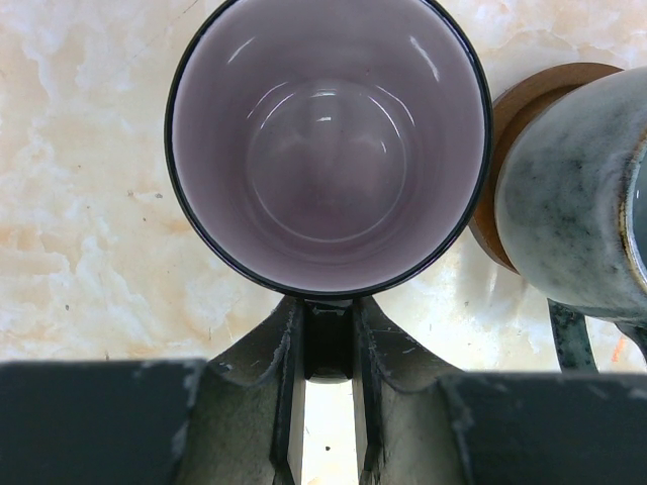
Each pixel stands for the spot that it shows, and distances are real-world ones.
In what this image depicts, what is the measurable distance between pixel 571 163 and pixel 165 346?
201mm

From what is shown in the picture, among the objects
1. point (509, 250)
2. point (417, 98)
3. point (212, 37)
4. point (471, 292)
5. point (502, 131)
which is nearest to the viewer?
point (212, 37)

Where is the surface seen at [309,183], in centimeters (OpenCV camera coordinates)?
(-0.7, -2.3, 15.4)

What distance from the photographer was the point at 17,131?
7.59 inches

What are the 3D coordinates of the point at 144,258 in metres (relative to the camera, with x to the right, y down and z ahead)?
(-0.095, 0.008, 0.202)

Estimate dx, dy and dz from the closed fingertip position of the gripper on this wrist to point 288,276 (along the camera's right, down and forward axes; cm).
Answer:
(-1.3, -0.9, -3.2)

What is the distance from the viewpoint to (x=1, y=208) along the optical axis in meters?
0.20

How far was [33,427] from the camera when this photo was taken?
0.03m

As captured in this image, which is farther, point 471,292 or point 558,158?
point 471,292

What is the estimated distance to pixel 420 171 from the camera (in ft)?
0.45

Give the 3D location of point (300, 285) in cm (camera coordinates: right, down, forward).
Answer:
(-0.8, 1.2, 11.3)

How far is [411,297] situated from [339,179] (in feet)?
0.28

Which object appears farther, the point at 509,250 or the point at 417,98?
the point at 509,250

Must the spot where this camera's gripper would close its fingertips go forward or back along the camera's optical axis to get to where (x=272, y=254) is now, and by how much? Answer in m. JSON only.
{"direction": "back", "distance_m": 0.020}

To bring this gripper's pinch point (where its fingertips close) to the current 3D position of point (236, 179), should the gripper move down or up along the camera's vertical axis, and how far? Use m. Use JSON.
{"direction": "up", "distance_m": 0.041}

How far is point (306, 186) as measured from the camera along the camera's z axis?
0.15 meters

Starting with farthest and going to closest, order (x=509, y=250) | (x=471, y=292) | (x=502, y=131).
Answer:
(x=471, y=292) > (x=502, y=131) > (x=509, y=250)

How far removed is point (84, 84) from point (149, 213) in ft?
0.23

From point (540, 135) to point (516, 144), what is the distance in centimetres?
1.6

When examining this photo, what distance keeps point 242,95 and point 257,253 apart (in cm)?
5.2

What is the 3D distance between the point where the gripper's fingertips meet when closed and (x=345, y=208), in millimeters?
33

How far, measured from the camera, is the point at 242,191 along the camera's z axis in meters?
0.14

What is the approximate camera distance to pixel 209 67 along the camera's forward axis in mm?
111

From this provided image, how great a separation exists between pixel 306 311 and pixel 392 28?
0.09 metres

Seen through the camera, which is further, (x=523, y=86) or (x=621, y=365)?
(x=621, y=365)

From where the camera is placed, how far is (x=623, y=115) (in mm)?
115

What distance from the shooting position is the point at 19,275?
0.20m
